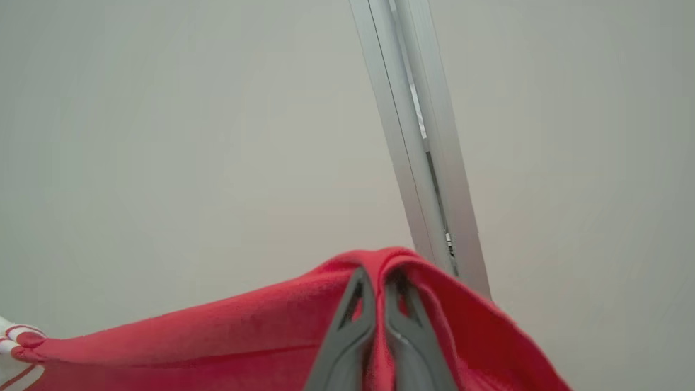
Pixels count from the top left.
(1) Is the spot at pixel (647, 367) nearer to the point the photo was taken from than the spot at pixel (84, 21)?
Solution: yes
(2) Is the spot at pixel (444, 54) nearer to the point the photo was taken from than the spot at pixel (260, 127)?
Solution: yes
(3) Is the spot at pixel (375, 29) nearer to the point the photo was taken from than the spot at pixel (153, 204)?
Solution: yes
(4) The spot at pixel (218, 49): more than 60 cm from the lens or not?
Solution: no
